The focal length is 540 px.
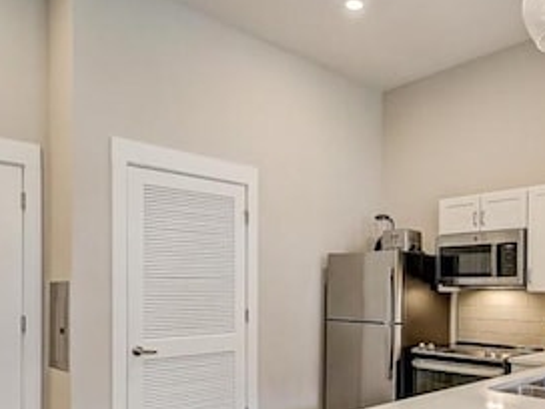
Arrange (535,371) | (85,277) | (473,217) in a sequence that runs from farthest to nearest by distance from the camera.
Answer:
(473,217) → (85,277) → (535,371)

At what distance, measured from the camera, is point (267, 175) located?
4.21m

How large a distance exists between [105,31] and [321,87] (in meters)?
1.78

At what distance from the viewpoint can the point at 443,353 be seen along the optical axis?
356cm

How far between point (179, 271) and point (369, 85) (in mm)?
2545

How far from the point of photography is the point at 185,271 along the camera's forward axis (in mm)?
3694

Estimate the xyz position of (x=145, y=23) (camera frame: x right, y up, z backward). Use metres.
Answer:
(-0.75, 1.09, -3.75)

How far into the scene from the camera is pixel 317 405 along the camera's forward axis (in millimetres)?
4239

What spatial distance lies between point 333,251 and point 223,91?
154cm

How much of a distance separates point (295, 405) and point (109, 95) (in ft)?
8.39

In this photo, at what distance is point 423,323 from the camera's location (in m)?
3.92

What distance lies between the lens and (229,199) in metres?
3.94

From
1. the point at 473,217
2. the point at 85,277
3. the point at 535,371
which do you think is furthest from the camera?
the point at 473,217

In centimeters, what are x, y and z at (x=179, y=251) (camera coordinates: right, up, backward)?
(-59, -34, -369)

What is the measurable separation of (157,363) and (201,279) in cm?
63

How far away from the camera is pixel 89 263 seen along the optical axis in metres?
3.31

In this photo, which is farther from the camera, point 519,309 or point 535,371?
point 519,309

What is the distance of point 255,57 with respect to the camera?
4.28 meters

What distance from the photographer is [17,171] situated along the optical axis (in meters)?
3.57

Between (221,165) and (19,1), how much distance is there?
150 cm

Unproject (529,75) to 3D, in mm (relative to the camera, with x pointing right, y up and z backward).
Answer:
(1974, 965, -4033)

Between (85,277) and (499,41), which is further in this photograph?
(499,41)
